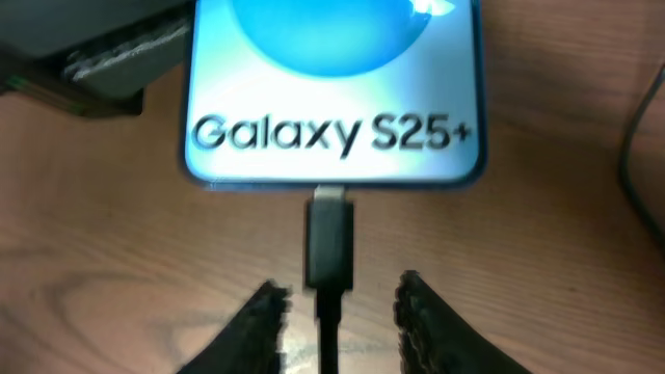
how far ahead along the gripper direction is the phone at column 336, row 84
~0.010 metres.

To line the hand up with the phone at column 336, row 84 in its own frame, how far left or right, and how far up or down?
0.002 metres to the right; 0.060 metres up.

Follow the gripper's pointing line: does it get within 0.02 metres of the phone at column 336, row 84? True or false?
False.

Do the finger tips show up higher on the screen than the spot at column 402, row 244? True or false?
False.

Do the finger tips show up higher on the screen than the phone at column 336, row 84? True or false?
False.

